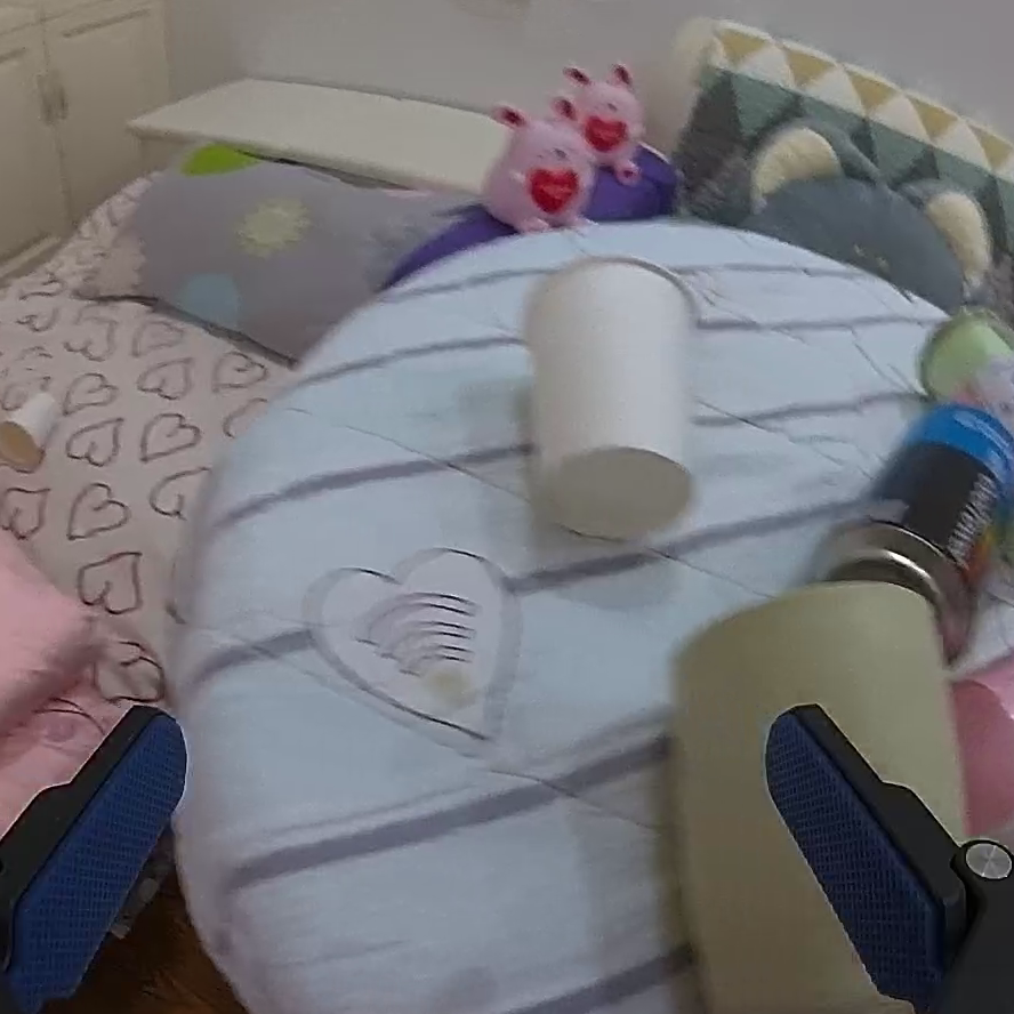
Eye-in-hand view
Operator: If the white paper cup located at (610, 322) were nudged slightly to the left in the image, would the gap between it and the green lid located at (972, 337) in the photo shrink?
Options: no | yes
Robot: no
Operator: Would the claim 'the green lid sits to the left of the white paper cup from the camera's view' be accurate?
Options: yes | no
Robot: no
